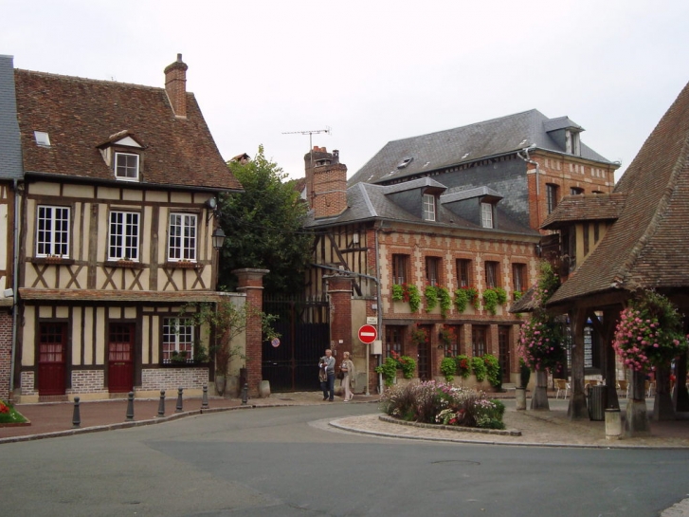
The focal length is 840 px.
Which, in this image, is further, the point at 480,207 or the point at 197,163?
the point at 480,207

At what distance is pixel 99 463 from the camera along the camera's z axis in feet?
34.8

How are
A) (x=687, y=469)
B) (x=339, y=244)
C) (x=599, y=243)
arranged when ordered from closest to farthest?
(x=687, y=469) → (x=599, y=243) → (x=339, y=244)

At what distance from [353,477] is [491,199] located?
22.7 m

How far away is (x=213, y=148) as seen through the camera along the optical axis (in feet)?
83.4

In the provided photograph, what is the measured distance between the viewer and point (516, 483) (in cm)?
902

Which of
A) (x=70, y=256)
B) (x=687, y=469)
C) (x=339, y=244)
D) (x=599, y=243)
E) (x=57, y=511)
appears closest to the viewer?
(x=57, y=511)

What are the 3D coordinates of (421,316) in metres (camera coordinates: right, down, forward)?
(2.61, 1.97, 28.41)

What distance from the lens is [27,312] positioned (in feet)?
70.2

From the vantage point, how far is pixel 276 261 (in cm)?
2845

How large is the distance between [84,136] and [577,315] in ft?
47.7

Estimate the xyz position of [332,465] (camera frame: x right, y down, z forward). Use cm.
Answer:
(-16, 260, 1052)

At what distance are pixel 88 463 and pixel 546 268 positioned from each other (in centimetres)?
1096

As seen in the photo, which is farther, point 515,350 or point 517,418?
point 515,350

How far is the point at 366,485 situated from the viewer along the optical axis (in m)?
8.95

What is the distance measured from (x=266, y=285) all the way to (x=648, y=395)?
13256 millimetres

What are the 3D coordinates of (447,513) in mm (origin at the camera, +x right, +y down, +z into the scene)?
(926, 2285, 7489)

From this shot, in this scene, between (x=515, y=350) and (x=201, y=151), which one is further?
(x=515, y=350)

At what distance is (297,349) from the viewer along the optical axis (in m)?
25.7

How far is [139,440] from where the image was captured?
532 inches

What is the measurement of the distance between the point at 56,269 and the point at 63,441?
901 cm

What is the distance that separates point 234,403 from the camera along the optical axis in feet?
71.4

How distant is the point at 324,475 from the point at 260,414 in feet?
32.5
